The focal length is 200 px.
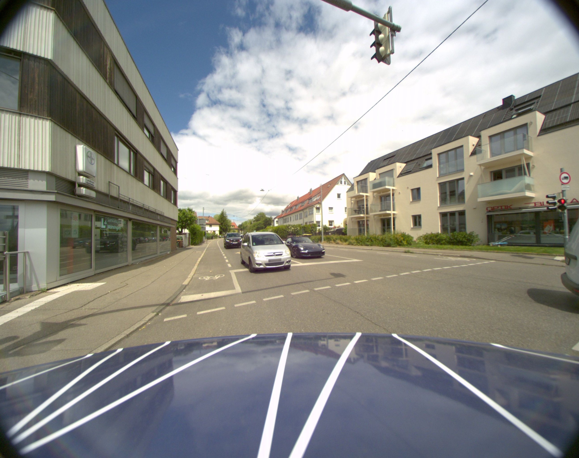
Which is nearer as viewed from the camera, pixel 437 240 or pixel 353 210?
pixel 437 240

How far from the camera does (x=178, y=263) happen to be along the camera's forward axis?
472 inches

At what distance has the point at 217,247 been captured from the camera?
26.2 meters

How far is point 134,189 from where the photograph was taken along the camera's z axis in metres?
10.6

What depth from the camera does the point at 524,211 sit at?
1353 cm

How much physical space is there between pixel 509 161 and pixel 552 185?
283 cm

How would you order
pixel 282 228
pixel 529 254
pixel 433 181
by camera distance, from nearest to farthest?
pixel 529 254 < pixel 433 181 < pixel 282 228

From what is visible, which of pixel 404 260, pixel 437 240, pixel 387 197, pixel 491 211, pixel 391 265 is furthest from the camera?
pixel 387 197

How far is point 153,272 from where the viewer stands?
29.6 feet

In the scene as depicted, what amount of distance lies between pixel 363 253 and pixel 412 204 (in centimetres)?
1024

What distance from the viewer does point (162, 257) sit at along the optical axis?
15.7m

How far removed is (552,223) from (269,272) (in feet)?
25.0

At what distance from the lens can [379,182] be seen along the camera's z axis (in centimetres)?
2309

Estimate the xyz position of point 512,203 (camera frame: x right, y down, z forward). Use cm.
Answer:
(1586, -201, 1456)

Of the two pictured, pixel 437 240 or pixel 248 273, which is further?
pixel 437 240

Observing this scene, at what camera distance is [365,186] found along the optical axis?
2717 centimetres

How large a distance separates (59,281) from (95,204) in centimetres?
311

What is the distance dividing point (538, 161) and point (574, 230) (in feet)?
52.3

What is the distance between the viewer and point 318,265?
9.74 metres

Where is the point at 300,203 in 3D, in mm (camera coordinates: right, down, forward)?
(2735, -7975, 58223)

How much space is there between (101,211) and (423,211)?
77.9ft

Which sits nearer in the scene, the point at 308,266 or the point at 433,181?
the point at 308,266

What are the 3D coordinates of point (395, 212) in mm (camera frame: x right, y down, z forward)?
(11762, -2126, 22776)
